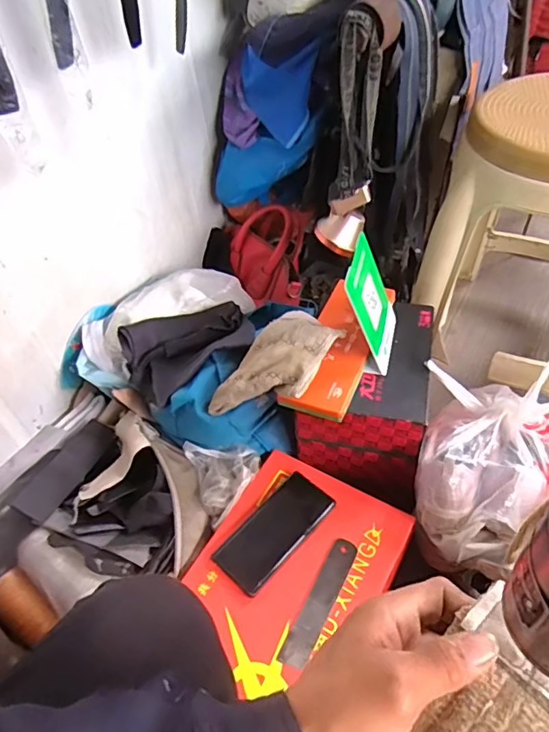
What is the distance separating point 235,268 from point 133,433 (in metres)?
0.410

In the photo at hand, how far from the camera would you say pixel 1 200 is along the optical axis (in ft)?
2.068

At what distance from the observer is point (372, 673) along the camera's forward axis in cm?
25.7

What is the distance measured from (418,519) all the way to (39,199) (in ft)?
2.088

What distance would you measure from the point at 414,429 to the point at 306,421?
13.6cm

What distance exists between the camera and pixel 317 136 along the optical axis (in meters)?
0.815

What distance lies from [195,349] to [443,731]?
58.1cm

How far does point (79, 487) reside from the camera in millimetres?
709

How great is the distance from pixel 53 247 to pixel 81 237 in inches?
2.09

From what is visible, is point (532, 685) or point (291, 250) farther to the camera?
point (291, 250)

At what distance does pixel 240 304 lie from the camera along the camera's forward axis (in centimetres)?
83.8

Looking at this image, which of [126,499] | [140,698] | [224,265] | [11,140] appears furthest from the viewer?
[224,265]

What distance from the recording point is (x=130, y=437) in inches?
28.52

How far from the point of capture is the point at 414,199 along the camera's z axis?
0.831m

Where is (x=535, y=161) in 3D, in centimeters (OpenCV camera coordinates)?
(31.8, -24.9, 64.0)

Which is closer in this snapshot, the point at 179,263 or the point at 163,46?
the point at 163,46

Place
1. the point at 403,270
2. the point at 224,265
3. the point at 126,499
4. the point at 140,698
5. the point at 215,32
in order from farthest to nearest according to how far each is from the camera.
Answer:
the point at 224,265 → the point at 403,270 → the point at 215,32 → the point at 126,499 → the point at 140,698

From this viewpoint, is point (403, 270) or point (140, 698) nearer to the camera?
point (140, 698)

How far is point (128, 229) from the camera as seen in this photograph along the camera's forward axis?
0.844 meters

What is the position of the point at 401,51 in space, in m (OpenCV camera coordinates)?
(0.156, -0.385, 0.643)

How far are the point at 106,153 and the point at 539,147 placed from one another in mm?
575

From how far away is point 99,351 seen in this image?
2.573 ft

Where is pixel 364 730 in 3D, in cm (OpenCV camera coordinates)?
(4.2, 17.1, 24.6)
